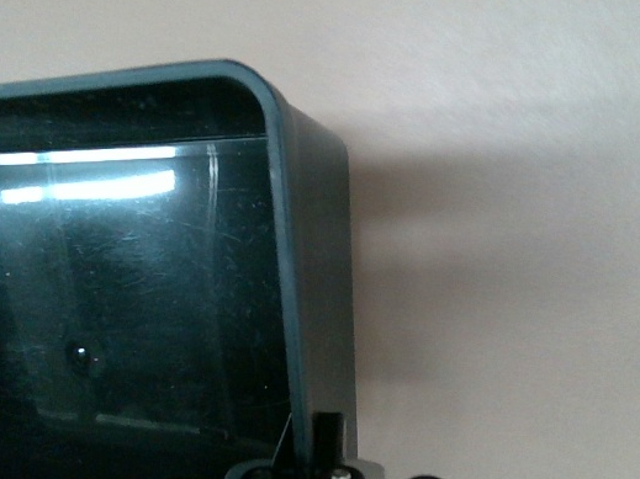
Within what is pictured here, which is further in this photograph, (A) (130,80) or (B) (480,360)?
(B) (480,360)

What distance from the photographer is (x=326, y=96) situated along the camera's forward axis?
0.766 feet

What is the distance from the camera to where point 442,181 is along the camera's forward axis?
0.746 feet

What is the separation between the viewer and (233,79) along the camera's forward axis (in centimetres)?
10.4

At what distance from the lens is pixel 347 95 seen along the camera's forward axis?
23.1 cm

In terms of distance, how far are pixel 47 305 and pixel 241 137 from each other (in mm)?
141

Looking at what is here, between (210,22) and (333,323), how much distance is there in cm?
16.9

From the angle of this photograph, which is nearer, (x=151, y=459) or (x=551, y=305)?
(x=551, y=305)

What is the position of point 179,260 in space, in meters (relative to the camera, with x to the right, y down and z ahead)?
(-0.065, 0.010, 0.224)

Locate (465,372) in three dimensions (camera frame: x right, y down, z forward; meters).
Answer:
(0.077, 0.070, 0.244)

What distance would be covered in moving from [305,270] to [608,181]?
16.4cm

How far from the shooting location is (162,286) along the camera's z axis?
0.753 ft

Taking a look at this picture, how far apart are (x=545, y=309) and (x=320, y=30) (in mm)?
172

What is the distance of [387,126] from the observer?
22.9cm

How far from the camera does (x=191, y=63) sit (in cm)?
10.4

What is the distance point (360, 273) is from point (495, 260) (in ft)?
0.222

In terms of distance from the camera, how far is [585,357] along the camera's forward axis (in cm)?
22.6

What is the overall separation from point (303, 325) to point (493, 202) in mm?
142

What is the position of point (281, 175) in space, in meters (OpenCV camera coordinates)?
(-0.008, -0.014, 0.106)

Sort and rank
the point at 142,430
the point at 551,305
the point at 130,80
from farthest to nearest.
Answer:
the point at 142,430 → the point at 551,305 → the point at 130,80

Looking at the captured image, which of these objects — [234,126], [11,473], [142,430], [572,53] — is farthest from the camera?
[11,473]

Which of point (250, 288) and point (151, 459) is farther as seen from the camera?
point (151, 459)

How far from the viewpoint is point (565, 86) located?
20.5 cm
